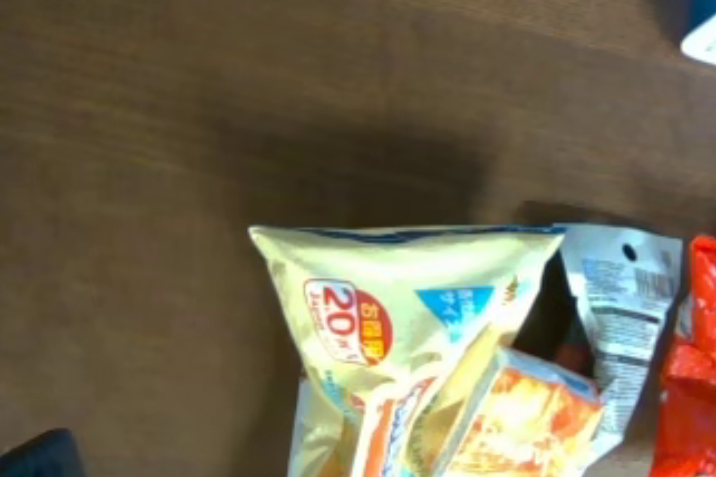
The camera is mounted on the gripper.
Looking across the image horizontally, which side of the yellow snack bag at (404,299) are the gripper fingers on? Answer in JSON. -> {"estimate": "right"}
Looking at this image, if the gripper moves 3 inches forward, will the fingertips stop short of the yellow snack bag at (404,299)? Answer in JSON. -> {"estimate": true}
